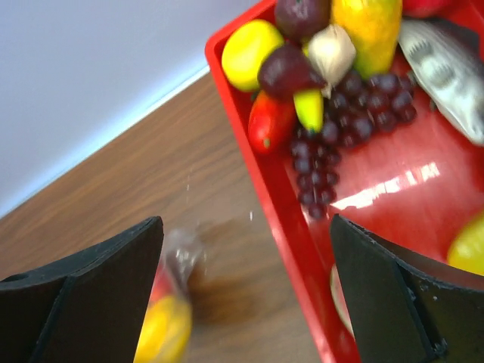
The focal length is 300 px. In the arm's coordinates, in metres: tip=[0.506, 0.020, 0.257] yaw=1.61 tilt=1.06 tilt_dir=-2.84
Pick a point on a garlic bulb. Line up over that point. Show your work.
Garlic bulb: at (331, 52)
Going straight down, the gripper lands at: (329, 222)
Gap right in the image ~ 0.026 m
Gap up in the image ~ 0.156 m
Image right, in the arm's axes = (cos(yaw), sin(yaw)) = (cos(1.61), sin(1.61)) = (-0.039, 0.999)
Image up, in the arm's axes = (-sin(yaw), cos(yaw)) = (-0.999, -0.039)
Move = gap right * image right + gap up * image up = 0.026 * (-0.039, 0.999) + 0.156 * (-0.999, -0.039) = (-0.157, 0.020) m
Target = tip + move = (0.506, 0.020) + (-0.157, 0.020) = (0.349, 0.040) m
Length of the move = sqrt((-0.157)**2 + 0.020**2) = 0.158 m
Lined up before moving (within 0.02 m)? 0.158 >= 0.02, so no
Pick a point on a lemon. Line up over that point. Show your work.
Lemon: at (258, 38)
Going straight down, the gripper lands at: (329, 222)
Gap right in the image ~ -0.047 m
Gap up in the image ~ 0.190 m
Image right, in the arm's axes = (cos(yaw), sin(yaw)) = (cos(1.61), sin(1.61)) = (-0.039, 0.999)
Image up, in the arm's axes = (-sin(yaw), cos(yaw)) = (-0.999, -0.039)
Move = gap right * image right + gap up * image up = -0.047 * (-0.039, 0.999) + 0.190 * (-0.999, -0.039) = (-0.188, -0.054) m
Target = tip + move = (0.506, 0.020) + (-0.188, -0.054) = (0.318, -0.034) m
Length of the move = sqrt((-0.188)**2 + (-0.054)**2) = 0.196 m
Lined up before moving (within 0.02 m)? 0.196 >= 0.02, so no
